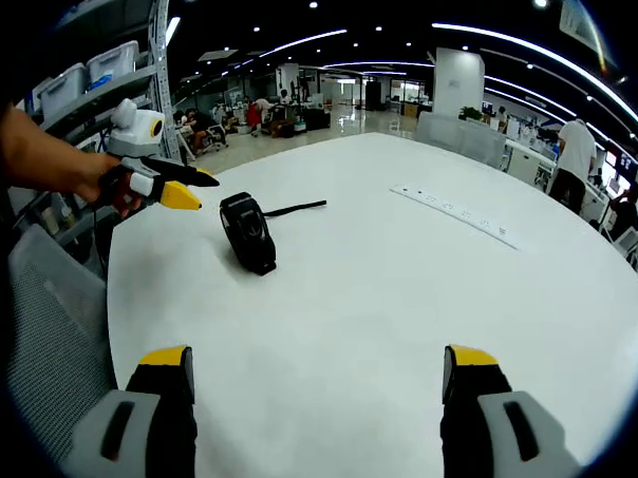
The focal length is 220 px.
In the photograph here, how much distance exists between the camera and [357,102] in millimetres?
5243

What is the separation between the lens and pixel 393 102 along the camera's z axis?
16.550 ft

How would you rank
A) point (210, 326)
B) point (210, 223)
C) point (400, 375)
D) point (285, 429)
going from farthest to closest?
point (210, 223), point (210, 326), point (400, 375), point (285, 429)

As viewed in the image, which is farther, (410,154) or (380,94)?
(380,94)

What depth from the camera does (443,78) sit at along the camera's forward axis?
3629 mm

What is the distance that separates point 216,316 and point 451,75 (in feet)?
19.75

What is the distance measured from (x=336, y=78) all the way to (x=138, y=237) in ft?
21.66

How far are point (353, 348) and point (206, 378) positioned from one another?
14.8cm

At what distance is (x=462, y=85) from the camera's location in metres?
3.43

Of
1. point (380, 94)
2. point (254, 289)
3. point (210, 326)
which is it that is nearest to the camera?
point (210, 326)

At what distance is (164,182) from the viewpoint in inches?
8.04

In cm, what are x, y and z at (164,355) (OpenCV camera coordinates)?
(-8.0, 5.9, 8.2)

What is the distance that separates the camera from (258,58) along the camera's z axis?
14.946 ft

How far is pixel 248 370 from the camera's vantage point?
0.575 ft

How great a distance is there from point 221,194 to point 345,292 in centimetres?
39.0

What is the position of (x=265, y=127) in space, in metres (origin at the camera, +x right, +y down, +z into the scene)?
(-1.145, -2.418, 4.282)

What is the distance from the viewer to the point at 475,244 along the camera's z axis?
12.20 inches

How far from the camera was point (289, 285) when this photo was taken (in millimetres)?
263

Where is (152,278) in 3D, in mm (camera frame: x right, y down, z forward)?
(-258, 59, 272)

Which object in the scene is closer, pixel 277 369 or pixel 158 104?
pixel 277 369

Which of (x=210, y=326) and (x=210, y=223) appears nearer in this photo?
(x=210, y=326)

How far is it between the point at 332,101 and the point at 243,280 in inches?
245.69

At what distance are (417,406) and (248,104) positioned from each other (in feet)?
17.96
